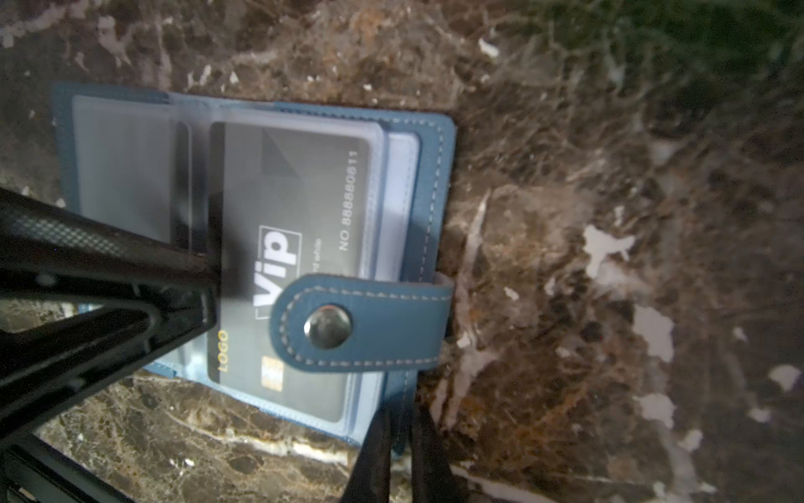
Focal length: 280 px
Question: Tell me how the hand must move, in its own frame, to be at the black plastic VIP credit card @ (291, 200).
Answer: left: 3.2 centimeters, up: 6.4 centimeters, forward: 2.3 centimeters

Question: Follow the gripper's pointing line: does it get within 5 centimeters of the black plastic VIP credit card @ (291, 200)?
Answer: nope

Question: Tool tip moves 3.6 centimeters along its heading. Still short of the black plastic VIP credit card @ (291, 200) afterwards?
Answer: nope

